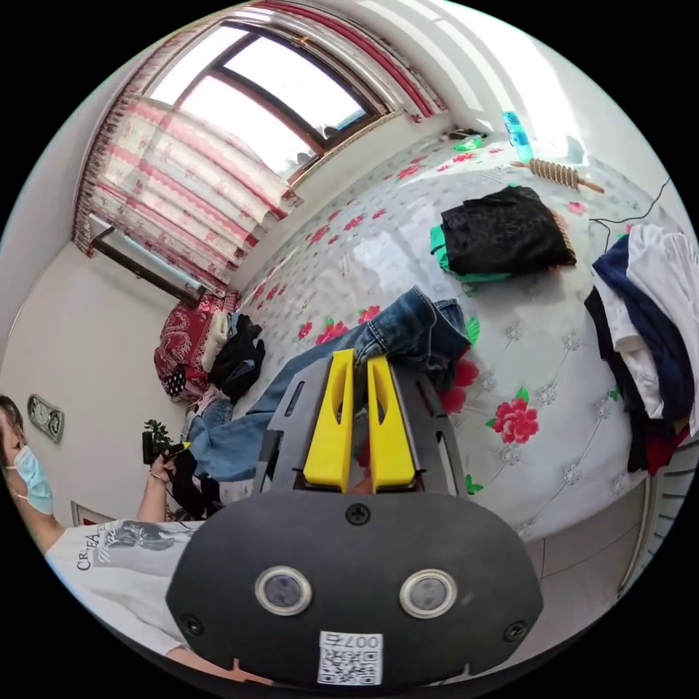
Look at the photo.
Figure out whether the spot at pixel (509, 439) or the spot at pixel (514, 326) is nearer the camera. The spot at pixel (509, 439).
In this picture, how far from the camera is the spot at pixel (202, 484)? 0.802 metres.
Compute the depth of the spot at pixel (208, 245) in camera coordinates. 1.536 metres.
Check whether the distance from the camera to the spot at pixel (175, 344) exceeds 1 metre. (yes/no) Yes.
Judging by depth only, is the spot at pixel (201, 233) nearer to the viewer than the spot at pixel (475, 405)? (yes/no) No.
